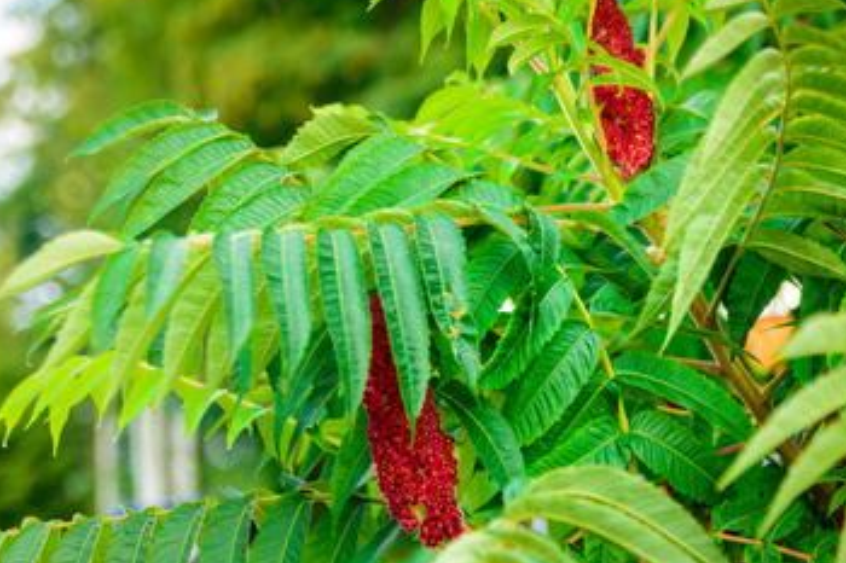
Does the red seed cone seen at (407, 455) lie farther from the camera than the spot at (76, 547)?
No.
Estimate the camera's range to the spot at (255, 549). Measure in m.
0.850 metres.
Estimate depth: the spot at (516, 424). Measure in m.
0.773 metres.
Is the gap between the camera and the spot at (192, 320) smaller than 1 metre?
Yes.
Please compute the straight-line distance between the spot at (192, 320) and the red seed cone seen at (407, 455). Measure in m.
0.142 metres.
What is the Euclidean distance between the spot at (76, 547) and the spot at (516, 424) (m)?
0.297 metres.
